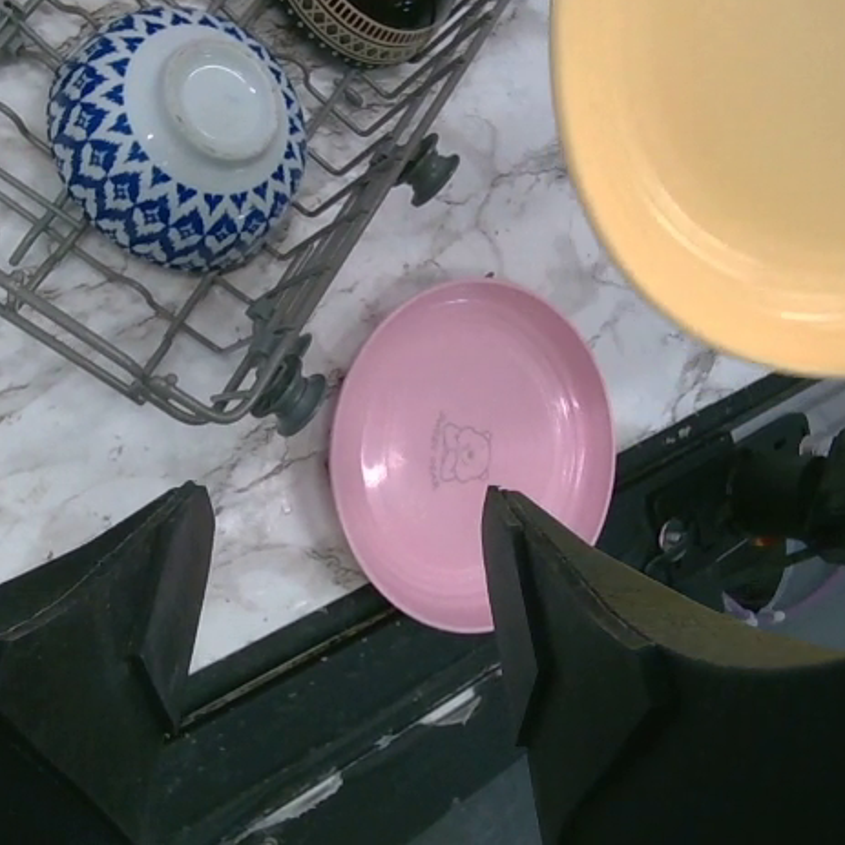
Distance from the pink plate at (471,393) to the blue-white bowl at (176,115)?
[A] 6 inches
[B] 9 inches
B
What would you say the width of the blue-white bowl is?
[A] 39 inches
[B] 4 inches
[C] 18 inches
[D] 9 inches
B
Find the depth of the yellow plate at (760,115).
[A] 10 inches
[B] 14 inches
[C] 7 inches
C
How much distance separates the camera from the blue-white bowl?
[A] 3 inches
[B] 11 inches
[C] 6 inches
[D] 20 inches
B
